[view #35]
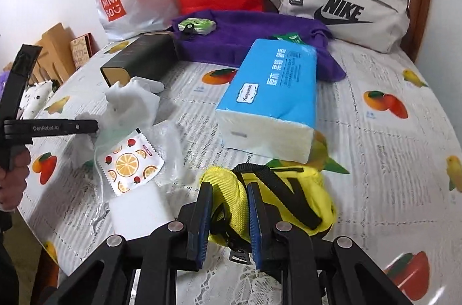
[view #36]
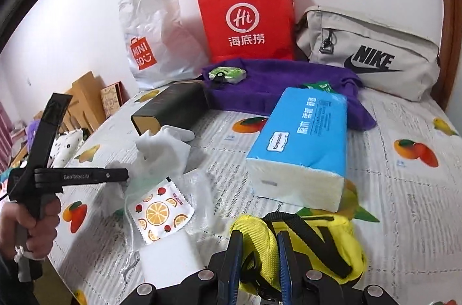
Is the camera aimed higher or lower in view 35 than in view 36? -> lower
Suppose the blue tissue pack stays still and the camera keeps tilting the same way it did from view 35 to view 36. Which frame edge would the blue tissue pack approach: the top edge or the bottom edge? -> the bottom edge
